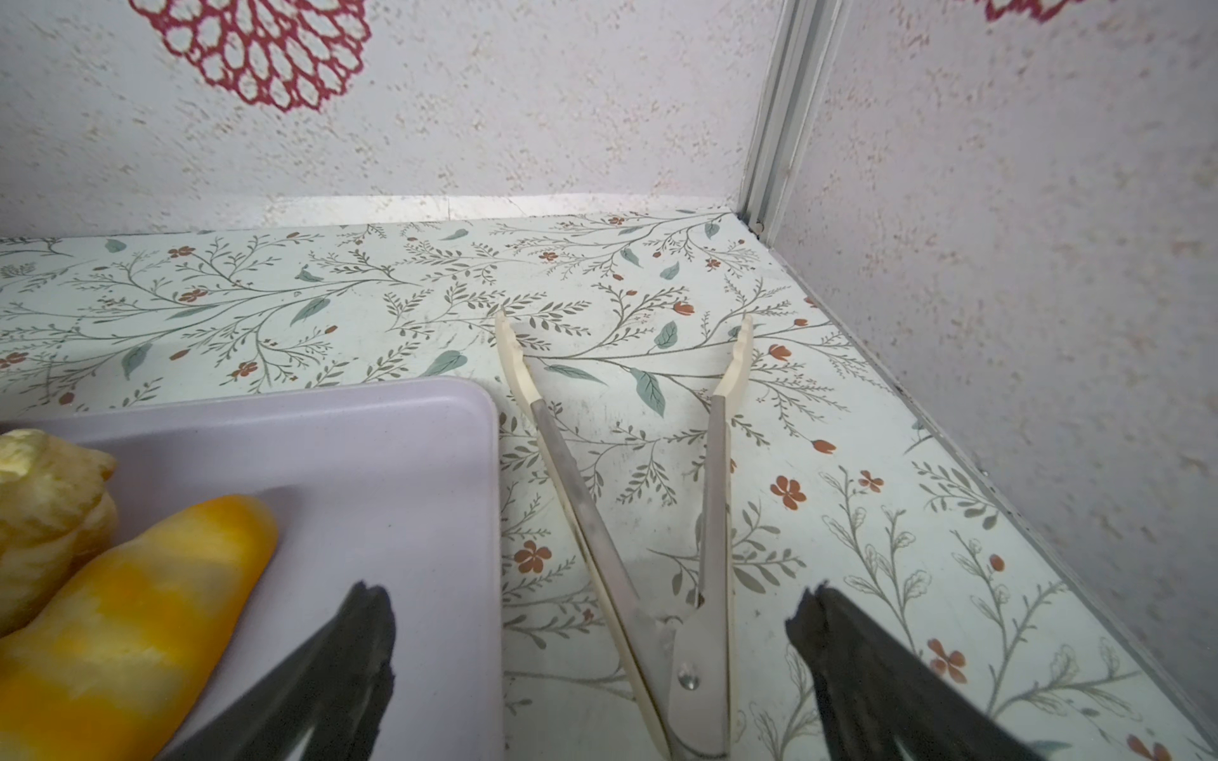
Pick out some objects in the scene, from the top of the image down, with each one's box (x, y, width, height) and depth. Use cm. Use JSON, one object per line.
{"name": "metal tongs", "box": [495, 311, 257, 450], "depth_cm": 11.3}
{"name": "white plastic tray", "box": [22, 379, 482, 382], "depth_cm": 20.3}

